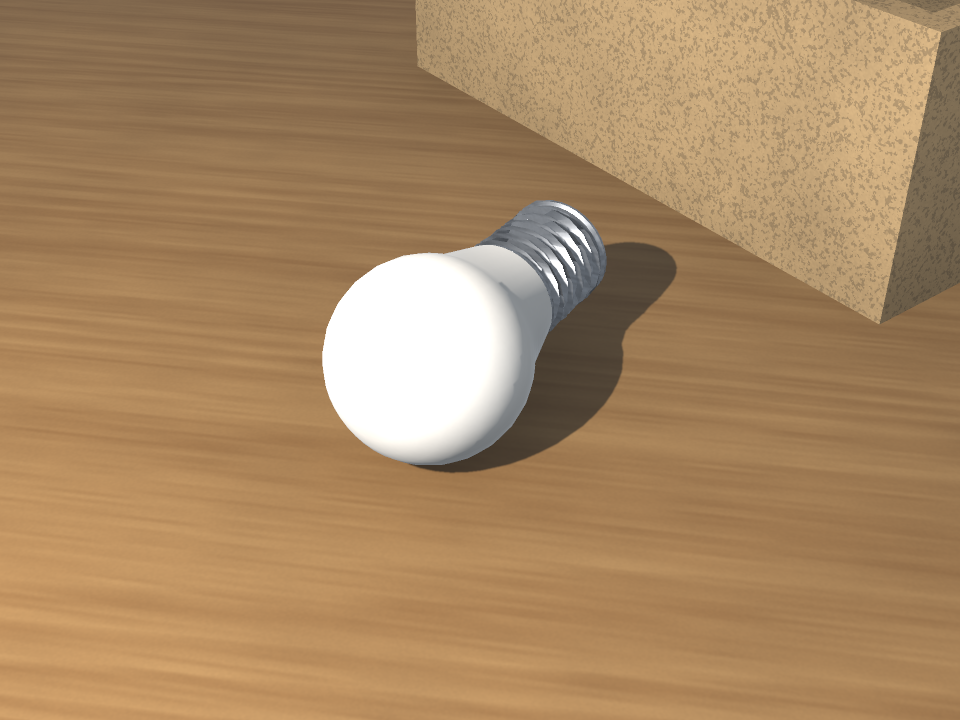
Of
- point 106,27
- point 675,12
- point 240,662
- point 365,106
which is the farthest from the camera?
point 106,27

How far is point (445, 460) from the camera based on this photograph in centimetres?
26.5

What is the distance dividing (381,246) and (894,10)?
14.2 cm

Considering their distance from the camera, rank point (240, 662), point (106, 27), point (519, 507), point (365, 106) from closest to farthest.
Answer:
point (240, 662), point (519, 507), point (365, 106), point (106, 27)

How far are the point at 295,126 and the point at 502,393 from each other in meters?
0.186

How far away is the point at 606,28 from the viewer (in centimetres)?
36.4

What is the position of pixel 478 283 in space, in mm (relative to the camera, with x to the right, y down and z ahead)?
(0, -15, 259)

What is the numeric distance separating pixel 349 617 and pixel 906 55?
17.0cm

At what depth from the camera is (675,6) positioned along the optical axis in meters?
0.338

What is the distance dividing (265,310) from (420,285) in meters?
0.083

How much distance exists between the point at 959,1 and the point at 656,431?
291mm

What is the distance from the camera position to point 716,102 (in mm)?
339

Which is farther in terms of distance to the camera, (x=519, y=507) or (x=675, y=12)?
(x=675, y=12)

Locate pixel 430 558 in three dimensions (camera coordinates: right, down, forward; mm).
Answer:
(-10, 39, 255)

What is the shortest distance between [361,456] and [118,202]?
13.7cm

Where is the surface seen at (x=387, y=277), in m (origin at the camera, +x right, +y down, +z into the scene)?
(-0.018, -0.016, 0.259)

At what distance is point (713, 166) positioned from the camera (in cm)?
34.8

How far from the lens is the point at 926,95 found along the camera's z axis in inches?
11.24

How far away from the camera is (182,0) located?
503 millimetres

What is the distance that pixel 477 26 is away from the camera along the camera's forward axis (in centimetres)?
41.3

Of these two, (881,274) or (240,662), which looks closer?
(240,662)

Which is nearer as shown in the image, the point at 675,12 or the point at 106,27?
the point at 675,12

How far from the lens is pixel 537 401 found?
296mm
